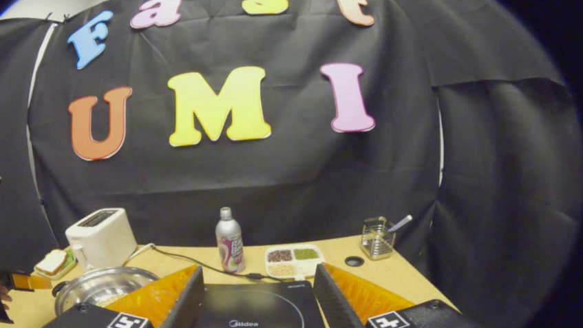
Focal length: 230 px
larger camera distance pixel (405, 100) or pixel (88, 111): pixel (405, 100)
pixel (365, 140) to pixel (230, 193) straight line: 55 cm
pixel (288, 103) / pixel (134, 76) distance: 60 cm
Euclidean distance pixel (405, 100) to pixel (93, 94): 127 cm
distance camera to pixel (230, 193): 75 cm
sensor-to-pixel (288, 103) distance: 76 cm
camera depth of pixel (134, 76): 63 cm
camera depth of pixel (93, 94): 57 cm
